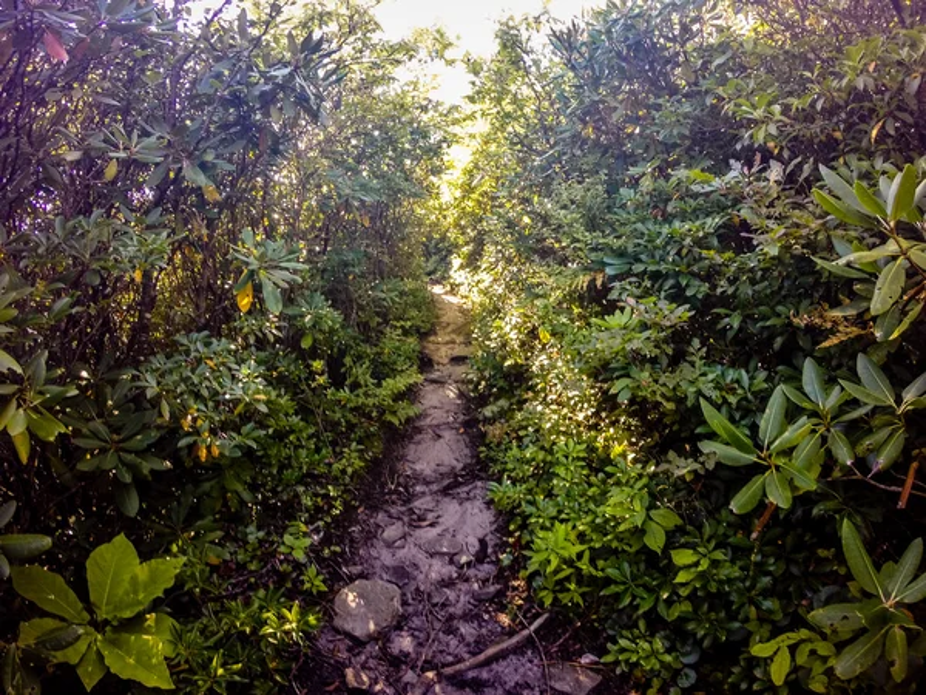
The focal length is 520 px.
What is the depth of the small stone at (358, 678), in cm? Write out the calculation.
Endpoints: (344, 680), (371, 680)
Actual size: about 13.9 cm
Size in pixels = 371 - 344 = 27 px
Distance from the camera = focal length * actual size / size in pixels = 520 * 13.9 / 27 = 267.7 cm
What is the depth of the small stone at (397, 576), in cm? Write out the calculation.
Endpoints: (381, 574), (410, 574)
Actual size: about 19.2 cm
Size in pixels = 410 - 381 = 29 px
Distance from the camera = focal length * actual size / size in pixels = 520 * 19.2 / 29 = 344.3 cm
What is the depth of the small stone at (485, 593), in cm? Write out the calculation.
Endpoints: (473, 597), (502, 587)
Actual size: about 19.5 cm
Size in pixels = sqrt((502 - 473)^2 + (597 - 587)^2) = 31 px
Distance from the camera = focal length * actual size / size in pixels = 520 * 19.5 / 31 = 327.1 cm
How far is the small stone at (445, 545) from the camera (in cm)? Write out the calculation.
Endpoints: (422, 544), (462, 547)
Actual size: about 27.6 cm
Size in pixels = sqrt((462 - 422)^2 + (547 - 544)^2) = 40 px
Distance from the camera = focal length * actual size / size in pixels = 520 * 27.6 / 40 = 358.8 cm
